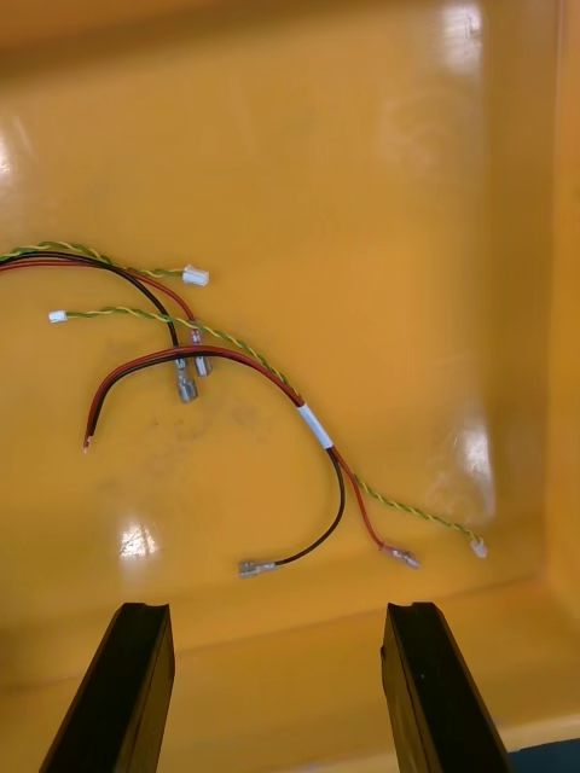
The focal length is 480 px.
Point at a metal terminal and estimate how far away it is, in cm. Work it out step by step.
Position in the image: (186, 388)
Edges: (179, 359), (190, 401)
Span in pixels = √((190 − 179)² + (401 − 359)²) = 43 px
Physical span ≈ 1.7 cm
Distance = focal length × physical span / span in pixels = 480 × 1.7 / 43 = 19.0 cm
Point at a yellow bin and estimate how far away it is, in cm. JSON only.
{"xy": [411, 226], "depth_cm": 17.6}
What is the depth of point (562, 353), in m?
0.195
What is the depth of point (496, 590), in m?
0.248
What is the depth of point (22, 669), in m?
0.244
